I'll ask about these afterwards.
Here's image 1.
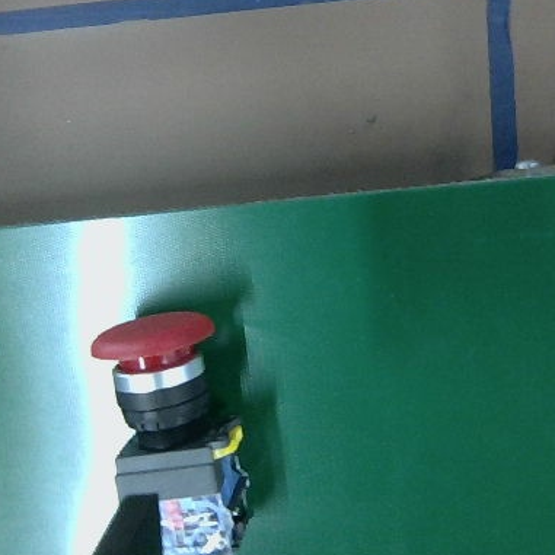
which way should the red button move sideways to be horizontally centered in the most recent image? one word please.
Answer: Right.
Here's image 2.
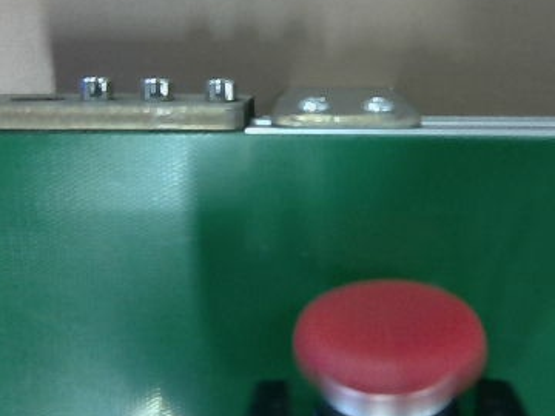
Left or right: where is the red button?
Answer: Right.
